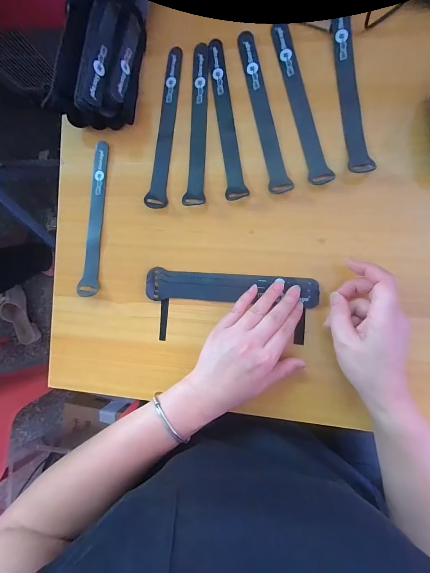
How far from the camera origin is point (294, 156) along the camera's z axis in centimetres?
31.0

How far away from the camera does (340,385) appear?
0.918ft

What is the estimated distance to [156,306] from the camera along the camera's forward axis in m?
0.329

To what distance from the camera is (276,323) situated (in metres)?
0.274

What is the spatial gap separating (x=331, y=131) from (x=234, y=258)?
0.183 meters

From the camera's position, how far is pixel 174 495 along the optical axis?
179 mm

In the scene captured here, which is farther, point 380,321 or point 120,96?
point 120,96

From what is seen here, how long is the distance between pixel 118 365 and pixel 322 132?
37.3 centimetres

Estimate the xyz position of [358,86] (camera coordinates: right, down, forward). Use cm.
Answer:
(16.6, -23.2, 30.6)

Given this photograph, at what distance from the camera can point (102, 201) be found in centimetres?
34.8

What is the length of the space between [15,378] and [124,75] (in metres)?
0.700

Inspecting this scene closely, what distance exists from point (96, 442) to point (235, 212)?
290 millimetres

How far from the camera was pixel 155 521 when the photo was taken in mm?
166

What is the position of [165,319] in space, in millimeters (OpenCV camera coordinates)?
(-62, 41, 330)

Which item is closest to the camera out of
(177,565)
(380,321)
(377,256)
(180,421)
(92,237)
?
(177,565)

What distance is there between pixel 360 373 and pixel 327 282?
0.331 ft

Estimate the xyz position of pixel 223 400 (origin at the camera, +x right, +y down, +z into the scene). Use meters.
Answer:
(0.008, 0.112, 0.261)

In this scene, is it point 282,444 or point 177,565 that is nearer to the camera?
point 177,565

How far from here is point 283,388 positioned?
1.005ft

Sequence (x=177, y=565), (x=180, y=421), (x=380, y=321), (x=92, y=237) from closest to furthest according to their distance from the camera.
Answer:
(x=177, y=565)
(x=380, y=321)
(x=180, y=421)
(x=92, y=237)

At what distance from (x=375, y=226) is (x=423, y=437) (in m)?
0.213

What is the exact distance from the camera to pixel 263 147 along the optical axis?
318 millimetres

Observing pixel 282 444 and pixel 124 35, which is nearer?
pixel 282 444
